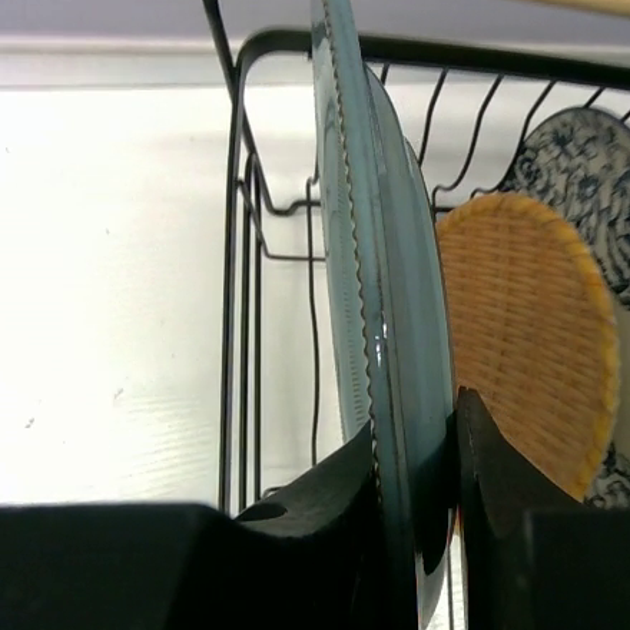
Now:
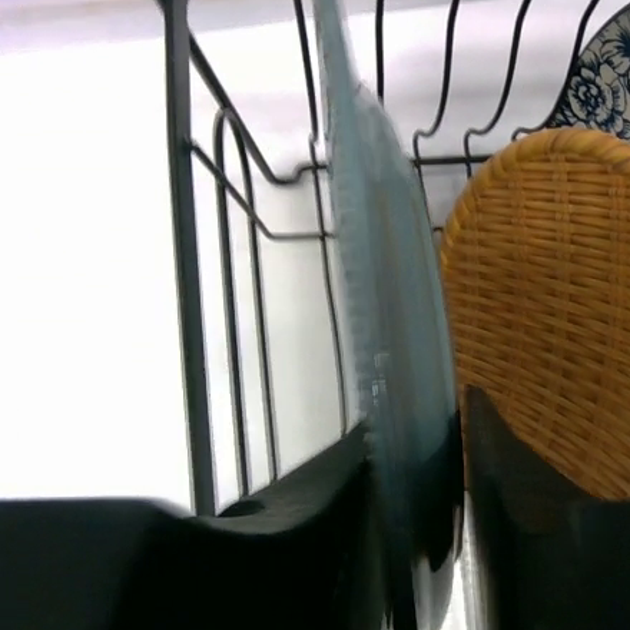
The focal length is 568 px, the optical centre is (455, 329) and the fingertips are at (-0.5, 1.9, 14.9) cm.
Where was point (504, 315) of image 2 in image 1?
[455, 335]
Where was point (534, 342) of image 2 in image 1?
[475, 357]
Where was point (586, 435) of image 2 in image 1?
[510, 430]
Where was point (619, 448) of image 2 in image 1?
[533, 437]
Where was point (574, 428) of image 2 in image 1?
[502, 424]
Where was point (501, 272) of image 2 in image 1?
[455, 300]
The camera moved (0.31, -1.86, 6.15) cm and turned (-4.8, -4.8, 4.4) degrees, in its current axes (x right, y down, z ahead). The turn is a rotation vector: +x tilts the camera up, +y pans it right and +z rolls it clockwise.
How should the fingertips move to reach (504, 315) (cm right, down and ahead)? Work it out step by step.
Same point in image 1: (455, 335)
Lens distortion: small
With the camera's turn undone = (455, 335) rotated by (4.8, 4.8, -4.4) degrees = (501, 285)
Parallax in y = 285 - 315 = -30 px
Pixels from centre = 285 - 329 = -44 px
Depth = (focal length * move down - pixels from centre * move ahead) / parallax = (568 * (-1.86) - (-44) * 6.15) / (-30) = (-1056.48 - (-270.6)) / (-30) = -785.88 / (-30) = 26.2 cm
Right of the camera = (x - centre x) * depth / focal length = (504 - 455) * 26.2 / 568 = 2.3 cm
Down from the camera = (y - centre y) * depth / focal length = (315 - 329) * 26.2 / 568 = -0.6 cm
From the fingertips = (right, down, depth) - fingertips = (2.3, -0.6, 26.2) - (-0.5, 1.9, 14.9) = (2.8, -2.5, 11.3) cm
Would closing now pinch that exact spot? no
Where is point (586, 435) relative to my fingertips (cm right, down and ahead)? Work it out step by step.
Same point in image 1: (510, 430)
Lens distortion: small
With the camera's turn undone = (510, 430) rotated by (4.8, 4.8, -4.4) degrees = (563, 376)
Parallax in y = 376 - 435 = -59 px
Pixels from centre = 376 - 329 = 47 px
Depth = (focal length * move down - pixels from centre * move ahead) / parallax = (568 * (-1.86) - 47 * 6.15) / (-59) = (-1056.48 - 289.05) / (-59) = -1345.53 / (-59) = 22.8 cm
Right of the camera = (x - centre x) * depth / focal length = (586 - 455) * 22.8 / 568 = 5.3 cm
Down from the camera = (y - centre y) * depth / focal length = (435 - 329) * 22.8 / 568 = 4.3 cm
From the fingertips = (right, down, depth) - fingertips = (5.3, 4.3, 22.8) - (-0.5, 1.9, 14.9) = (5.8, 2.4, 7.9) cm
Would closing now pinch that exact spot? no
